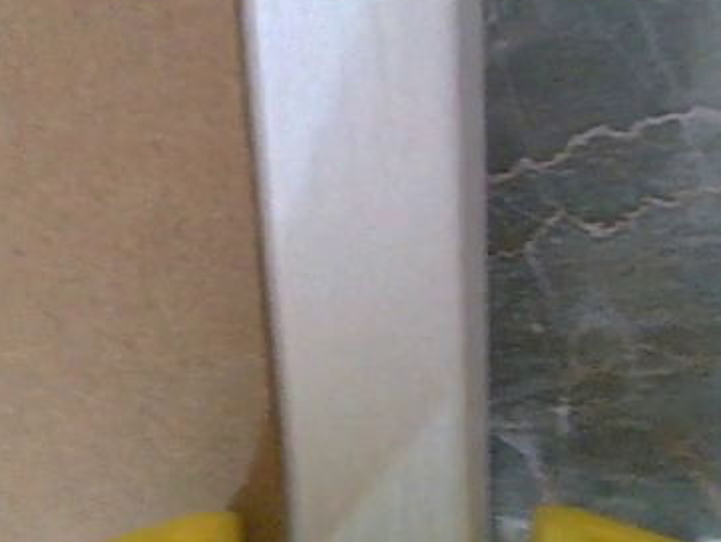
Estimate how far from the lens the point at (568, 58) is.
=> 3 inches
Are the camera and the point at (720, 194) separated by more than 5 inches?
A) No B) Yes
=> A
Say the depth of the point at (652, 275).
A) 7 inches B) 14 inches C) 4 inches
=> C
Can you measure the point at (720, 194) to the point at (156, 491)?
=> 4 inches
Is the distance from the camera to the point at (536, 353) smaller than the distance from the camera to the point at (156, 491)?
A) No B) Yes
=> B
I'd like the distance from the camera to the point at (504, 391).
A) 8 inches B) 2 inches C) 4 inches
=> C
